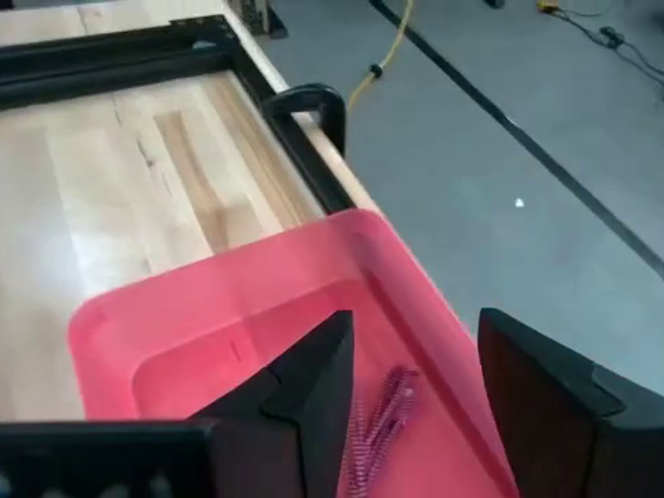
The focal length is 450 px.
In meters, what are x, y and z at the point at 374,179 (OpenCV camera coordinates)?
(0.162, -0.259, 1.670)

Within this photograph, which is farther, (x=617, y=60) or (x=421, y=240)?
(x=617, y=60)

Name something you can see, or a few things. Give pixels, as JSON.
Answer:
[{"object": "dark red cable", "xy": [385, 417]}]

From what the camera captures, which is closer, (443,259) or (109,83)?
(109,83)

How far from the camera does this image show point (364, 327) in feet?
1.048

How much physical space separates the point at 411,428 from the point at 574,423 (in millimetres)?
240

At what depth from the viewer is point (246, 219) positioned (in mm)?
374

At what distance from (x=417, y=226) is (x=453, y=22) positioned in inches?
62.78

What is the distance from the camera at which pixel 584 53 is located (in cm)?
239.9

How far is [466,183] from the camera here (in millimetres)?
1684

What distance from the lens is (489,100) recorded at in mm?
2043

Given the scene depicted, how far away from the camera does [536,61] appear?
7.525ft

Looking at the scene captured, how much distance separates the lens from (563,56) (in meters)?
2.358

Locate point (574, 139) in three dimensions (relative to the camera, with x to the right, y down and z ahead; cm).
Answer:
(108.1, -49.0, 189.8)

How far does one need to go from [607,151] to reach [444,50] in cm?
97.3

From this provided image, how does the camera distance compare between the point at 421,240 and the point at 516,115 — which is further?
the point at 516,115

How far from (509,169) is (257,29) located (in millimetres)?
1365

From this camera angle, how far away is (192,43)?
50.7 cm
